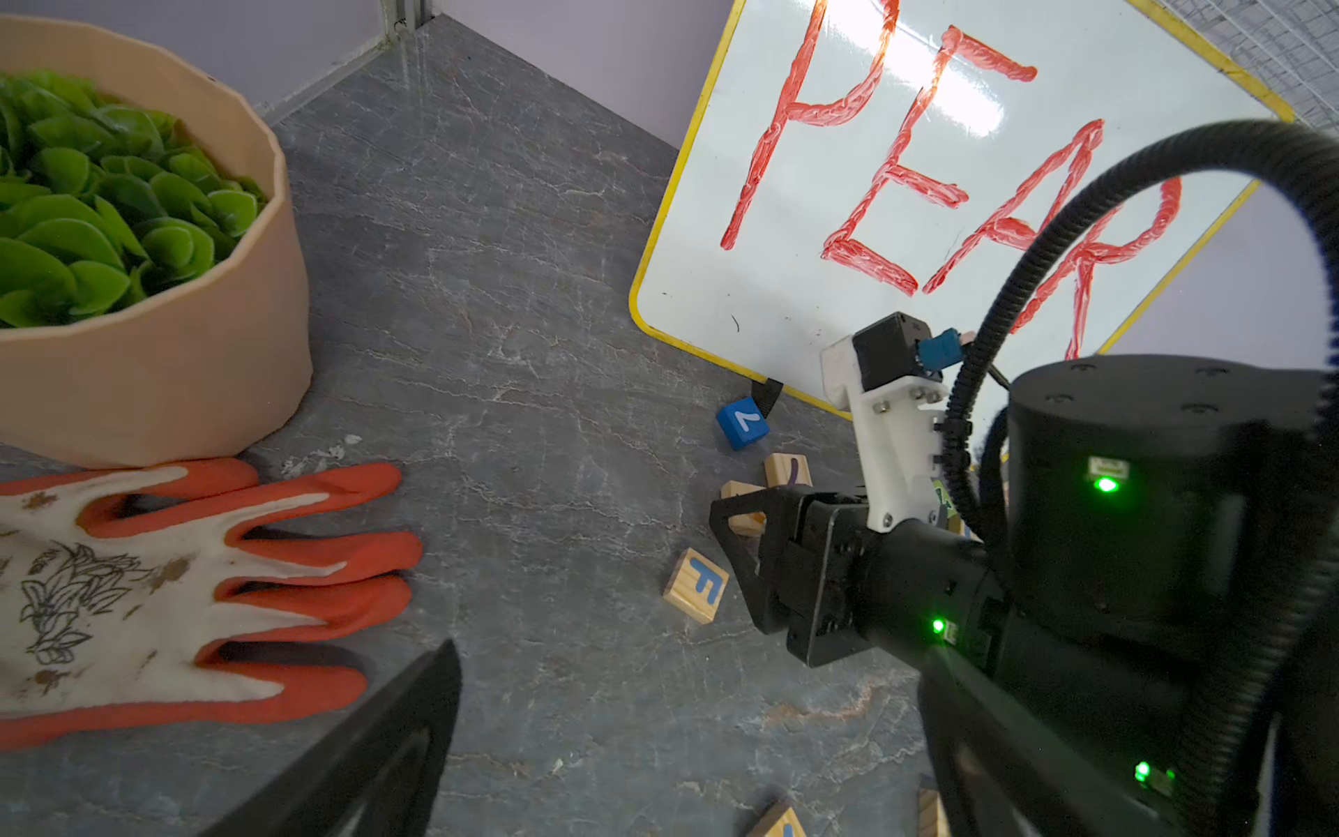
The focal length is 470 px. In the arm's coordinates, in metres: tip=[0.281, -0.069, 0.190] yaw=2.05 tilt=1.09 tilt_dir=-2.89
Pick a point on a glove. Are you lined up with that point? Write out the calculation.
Glove: pixel (182, 595)
Spot straight below the gripper: (529, 716)
Offset right in the picture: about -0.149 m
Offset up in the picture: about 0.037 m
Picture right, in the arm's axes = (cos(yaw), sin(yaw)) = (cos(2.05), sin(2.05)) = (-0.461, 0.887)
Picture up, in the arm's axes = (-sin(yaw), cos(yaw)) = (-0.887, -0.461)
Move = offset right * picture right + offset up * picture up = -0.149 * (-0.461, 0.887) + 0.037 * (-0.887, -0.461) = (0.036, -0.149) m
Goal = tip + move = (0.281, -0.069) + (0.036, -0.149) = (0.317, -0.218) m
Distance to move = sqrt(0.036^2 + (-0.149)^2) = 0.153 m
Lined up (within 0.02 m)? 0.153 >= 0.02, so no
